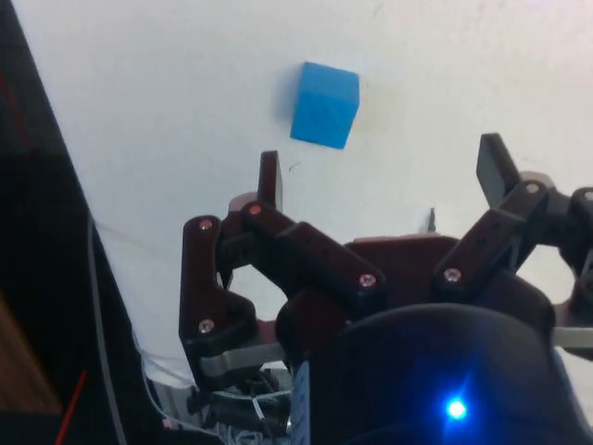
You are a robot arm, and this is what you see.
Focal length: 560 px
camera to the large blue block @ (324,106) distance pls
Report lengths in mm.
457 mm
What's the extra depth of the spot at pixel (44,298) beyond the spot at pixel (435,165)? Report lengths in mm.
1332 mm
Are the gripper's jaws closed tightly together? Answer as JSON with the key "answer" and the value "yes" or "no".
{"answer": "no"}
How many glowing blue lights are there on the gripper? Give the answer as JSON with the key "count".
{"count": 1}
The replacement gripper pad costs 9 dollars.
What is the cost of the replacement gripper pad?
9 dollars
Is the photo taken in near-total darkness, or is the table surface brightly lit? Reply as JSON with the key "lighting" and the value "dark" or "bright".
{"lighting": "bright"}
